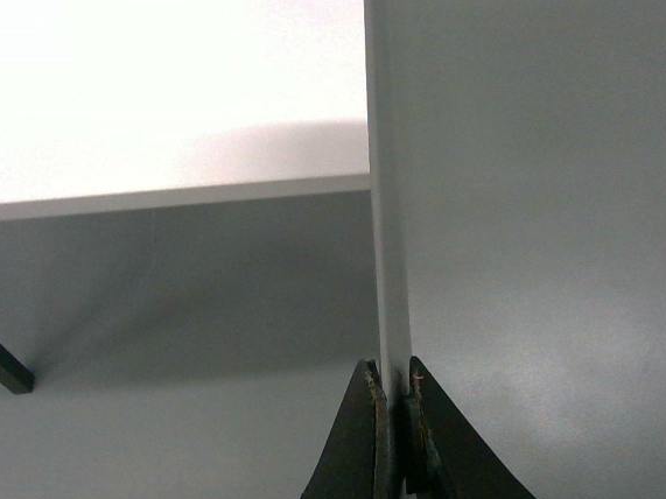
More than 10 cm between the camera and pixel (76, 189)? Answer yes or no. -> yes
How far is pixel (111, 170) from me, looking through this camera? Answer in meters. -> 0.291
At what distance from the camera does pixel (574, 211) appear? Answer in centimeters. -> 11.9
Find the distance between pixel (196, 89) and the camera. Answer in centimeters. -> 32.9
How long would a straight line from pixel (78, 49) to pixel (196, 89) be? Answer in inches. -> 3.8
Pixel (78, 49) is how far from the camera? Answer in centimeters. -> 34.8
